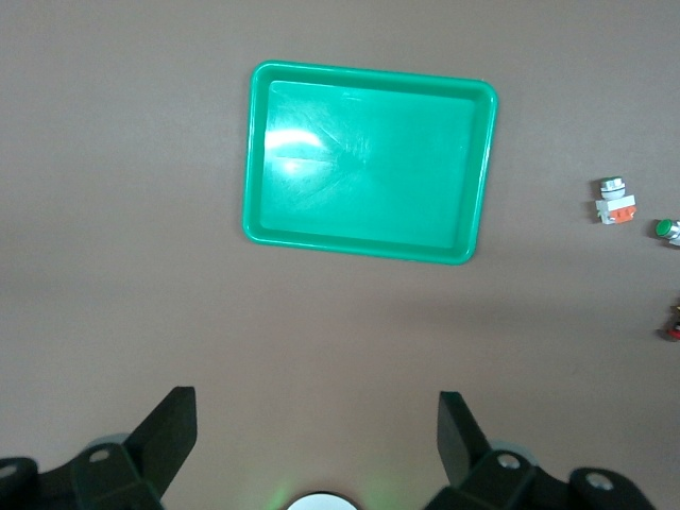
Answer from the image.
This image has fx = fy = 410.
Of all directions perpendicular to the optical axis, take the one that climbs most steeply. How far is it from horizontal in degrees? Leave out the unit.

10

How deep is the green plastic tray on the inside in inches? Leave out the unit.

1.0

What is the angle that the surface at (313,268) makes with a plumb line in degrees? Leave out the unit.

90

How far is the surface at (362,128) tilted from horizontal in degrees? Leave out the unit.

1

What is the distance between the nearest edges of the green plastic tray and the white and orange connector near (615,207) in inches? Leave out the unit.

6.5

